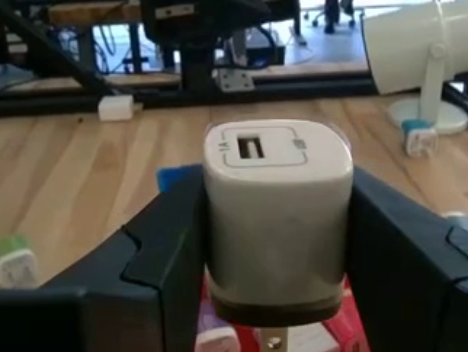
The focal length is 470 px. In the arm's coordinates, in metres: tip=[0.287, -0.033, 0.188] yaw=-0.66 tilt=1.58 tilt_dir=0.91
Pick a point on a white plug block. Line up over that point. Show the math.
White plug block: pixel (278, 211)
Going straight down, the gripper lands at: (281, 192)
Offset right in the picture ≈ -0.002 m
Offset up in the picture ≈ -0.018 m
Picture right, in the arm's axes = (cos(yaw), sin(yaw)) = (cos(-0.66), sin(-0.66)) = (0.790, -0.613)
Picture up, in the arm's axes = (-sin(yaw), cos(yaw)) = (0.613, 0.790)
Move = offset right × picture right + offset up × picture up = -0.002 × (0.790, -0.613) + (-0.018) × (0.613, 0.790) = (-0.013, -0.013) m
Goal = tip + move = (0.287, -0.033) + (-0.013, -0.013) = (0.274, -0.046) m
Distance to move = √((-0.013)² + (-0.013)²) = 0.018 m
Lined up before moving (within 0.02 m)? 0.018 < 0.02, so yes
